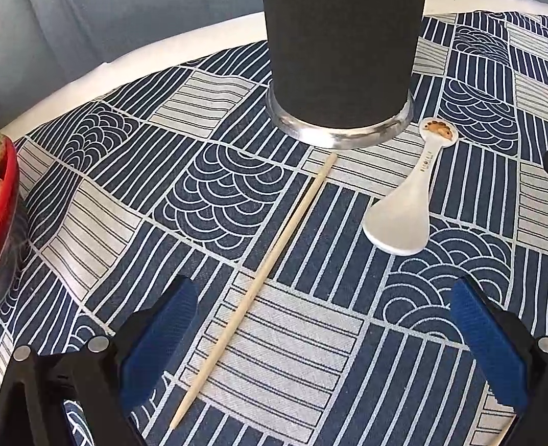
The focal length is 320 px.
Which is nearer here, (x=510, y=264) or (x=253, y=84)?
(x=510, y=264)

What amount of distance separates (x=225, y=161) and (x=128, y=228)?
81 millimetres

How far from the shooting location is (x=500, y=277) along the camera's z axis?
0.144 m

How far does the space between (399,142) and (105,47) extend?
0.350 meters

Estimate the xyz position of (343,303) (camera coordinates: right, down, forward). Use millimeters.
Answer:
(35, 42, 156)

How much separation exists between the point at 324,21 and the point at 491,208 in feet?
0.503

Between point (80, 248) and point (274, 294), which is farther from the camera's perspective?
point (80, 248)

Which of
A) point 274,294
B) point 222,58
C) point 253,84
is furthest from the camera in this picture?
point 222,58

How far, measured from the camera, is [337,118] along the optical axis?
0.635 ft

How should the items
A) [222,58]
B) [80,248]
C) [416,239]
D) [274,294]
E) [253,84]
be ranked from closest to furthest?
1. [416,239]
2. [274,294]
3. [80,248]
4. [253,84]
5. [222,58]

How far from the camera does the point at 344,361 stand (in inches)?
5.56

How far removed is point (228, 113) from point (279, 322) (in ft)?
0.532

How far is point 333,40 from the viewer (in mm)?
146

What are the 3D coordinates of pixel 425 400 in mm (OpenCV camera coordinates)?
(69, 90, 123)

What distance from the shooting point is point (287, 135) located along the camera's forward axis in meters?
0.218

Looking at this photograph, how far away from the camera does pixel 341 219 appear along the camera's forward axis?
0.180 m

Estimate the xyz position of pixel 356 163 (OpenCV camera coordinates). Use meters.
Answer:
(0.054, -0.038, 0.198)

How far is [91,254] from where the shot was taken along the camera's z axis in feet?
0.617

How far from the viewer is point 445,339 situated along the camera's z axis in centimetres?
13.6

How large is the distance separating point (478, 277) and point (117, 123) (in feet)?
1.002

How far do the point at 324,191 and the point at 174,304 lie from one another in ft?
0.400

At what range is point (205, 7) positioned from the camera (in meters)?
0.299

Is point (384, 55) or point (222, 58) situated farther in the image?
point (222, 58)
